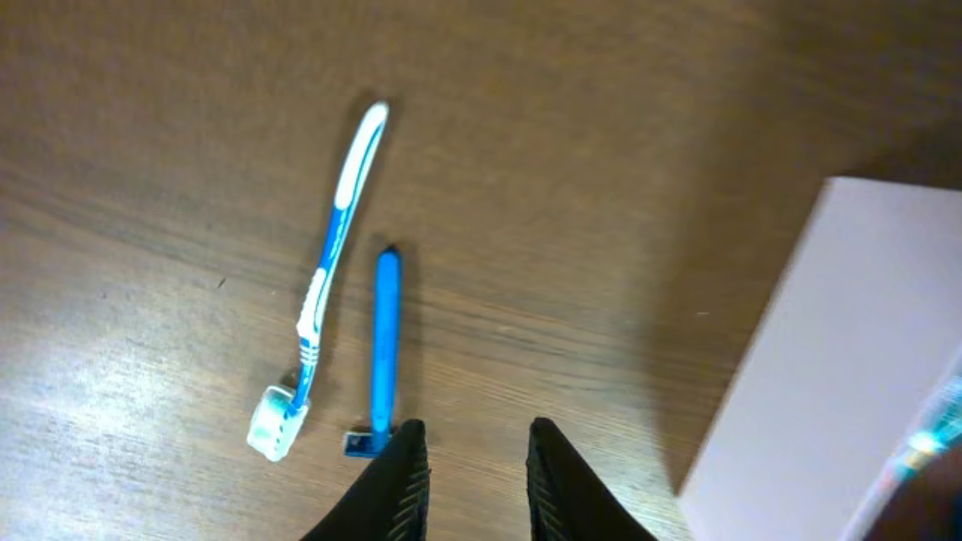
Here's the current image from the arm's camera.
The blue-and-white toothbrush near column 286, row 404 lies roughly 18.3 cm from the fingertips.
